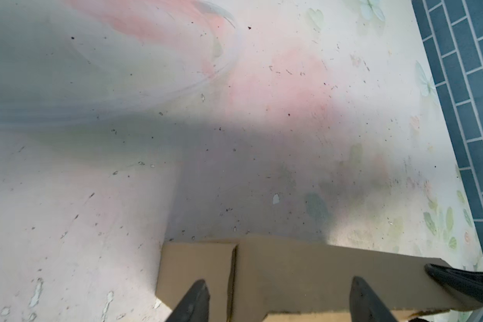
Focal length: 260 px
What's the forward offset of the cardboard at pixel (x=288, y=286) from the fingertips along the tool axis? 18 mm.
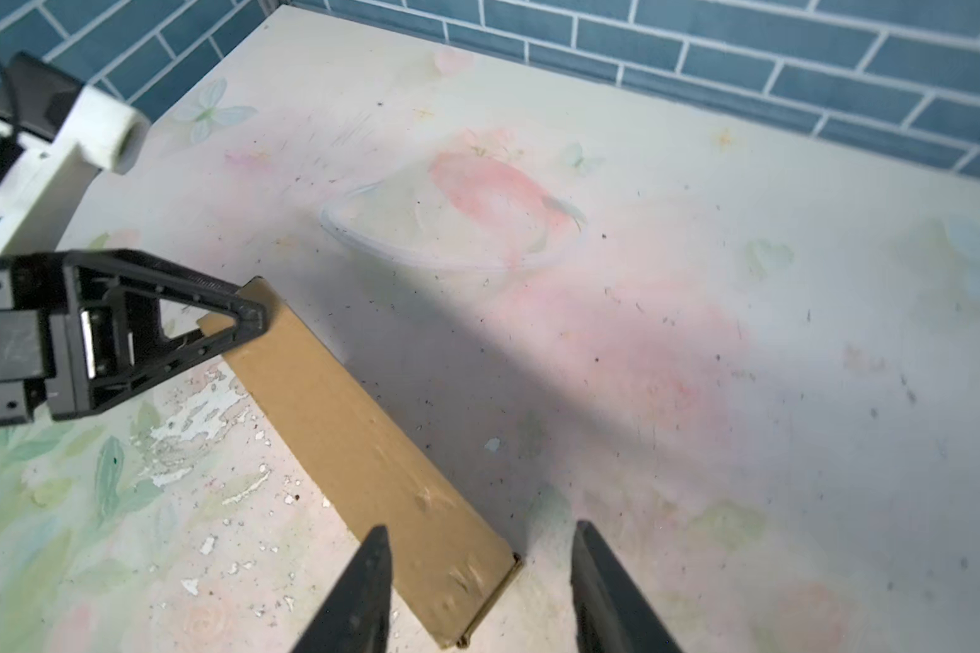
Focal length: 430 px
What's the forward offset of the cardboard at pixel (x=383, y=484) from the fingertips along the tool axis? 73 mm.
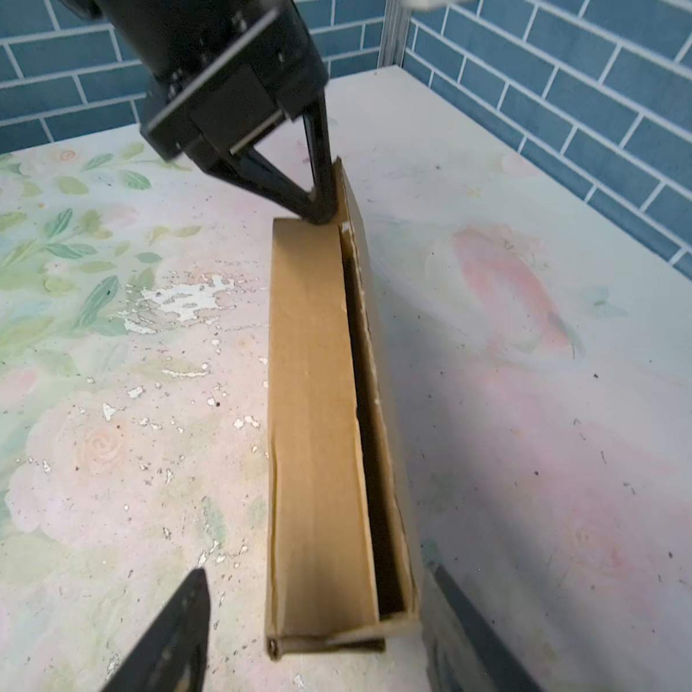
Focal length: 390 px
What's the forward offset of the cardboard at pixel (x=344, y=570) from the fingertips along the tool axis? 23 mm.
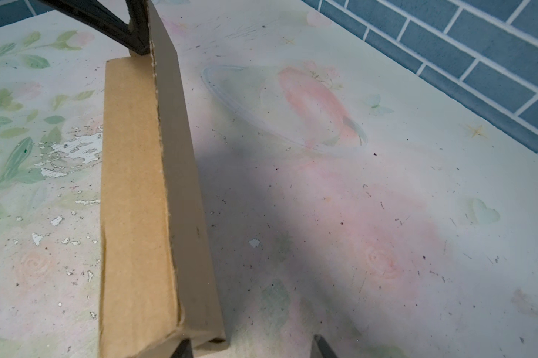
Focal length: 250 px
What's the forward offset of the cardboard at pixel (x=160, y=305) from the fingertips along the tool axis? 10 mm.
